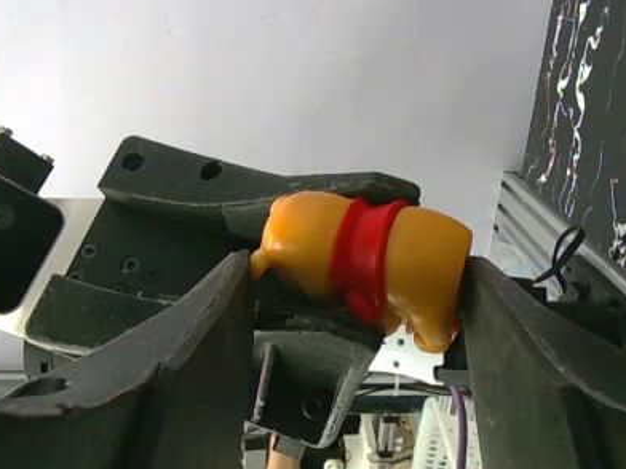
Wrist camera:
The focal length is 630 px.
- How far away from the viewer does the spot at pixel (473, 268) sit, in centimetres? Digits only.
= 12.7
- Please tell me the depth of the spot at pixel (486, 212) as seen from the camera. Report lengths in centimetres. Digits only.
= 78.3
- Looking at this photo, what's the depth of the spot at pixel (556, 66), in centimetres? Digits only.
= 62.3
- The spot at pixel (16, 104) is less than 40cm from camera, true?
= No
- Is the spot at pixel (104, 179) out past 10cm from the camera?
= Yes
